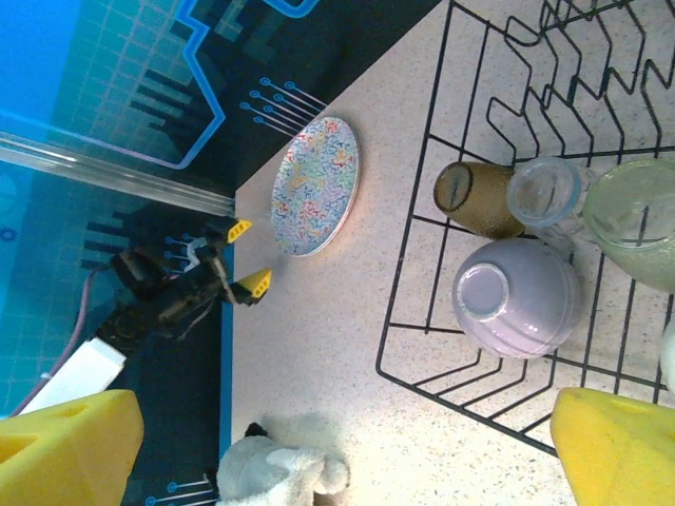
Input: If you stretched a string from the point at (83, 408) straight to the lilac bowl located at (515, 295), how long would it be? Round it. Don't use digits.
Output: thirteen inches
Input: If you stretched a string from the point at (550, 475) straight to the point at (312, 359), how long would it be? Round it. Don't use digits.
Output: fifteen inches
Input: If you stretched a string from the point at (88, 198) straight to the point at (480, 39), how long would it be? Round it. Don't use digits.
Output: thirty-two inches
Input: If you stretched a string from the point at (294, 242) straight to the point at (136, 93), how long would it be? Round it. Don't use digits.
Output: fifteen inches
Input: Quick one: depth of the lilac bowl located at (515, 295)? Round it. Don't use digits.
Output: thirteen inches
Input: Tell me the distance from the camera to the point at (312, 359). Round it. Don't use digits.
Output: twenty-six inches
